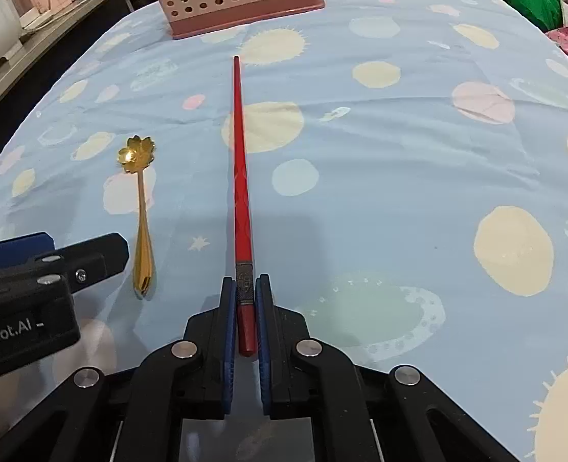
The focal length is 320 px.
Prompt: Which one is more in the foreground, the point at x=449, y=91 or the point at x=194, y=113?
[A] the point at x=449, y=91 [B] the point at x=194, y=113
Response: A

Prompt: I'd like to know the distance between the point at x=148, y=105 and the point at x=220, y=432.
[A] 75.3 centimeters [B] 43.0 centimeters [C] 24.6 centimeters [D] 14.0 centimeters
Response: C

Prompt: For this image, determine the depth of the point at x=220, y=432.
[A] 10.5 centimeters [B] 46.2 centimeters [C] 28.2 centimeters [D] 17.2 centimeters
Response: A

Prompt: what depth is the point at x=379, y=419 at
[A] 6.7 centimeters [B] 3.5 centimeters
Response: A

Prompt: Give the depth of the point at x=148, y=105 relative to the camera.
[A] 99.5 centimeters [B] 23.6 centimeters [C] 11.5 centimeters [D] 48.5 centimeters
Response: B

